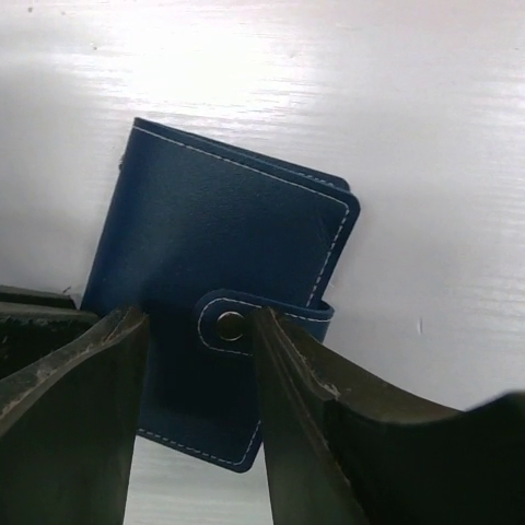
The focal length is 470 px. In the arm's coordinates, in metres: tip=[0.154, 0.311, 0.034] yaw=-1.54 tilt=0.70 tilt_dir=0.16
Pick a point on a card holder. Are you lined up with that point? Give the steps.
Card holder: at (229, 223)
Going straight down, the gripper lands at: (202, 311)
Gap right in the picture ≈ 0.008 m
Gap up in the picture ≈ 0.029 m
Picture right, in the arm's axes = (cos(yaw), sin(yaw)) = (cos(-1.54), sin(-1.54)) = (0.031, -1.000)
Picture up, in the arm's axes = (-sin(yaw), cos(yaw)) = (1.000, 0.031)
Move = gap right · picture right + gap up · picture up = 0.008 · (0.031, -1.000) + 0.029 · (1.000, 0.031) = (0.029, -0.007) m
Target = tip + move = (0.154, 0.311) + (0.029, -0.007) = (0.183, 0.304) m
Distance to move = √(0.029² + (-0.007)²) = 0.030 m
Lined up (within 0.02 m)? 0.030 ≥ 0.02, so no
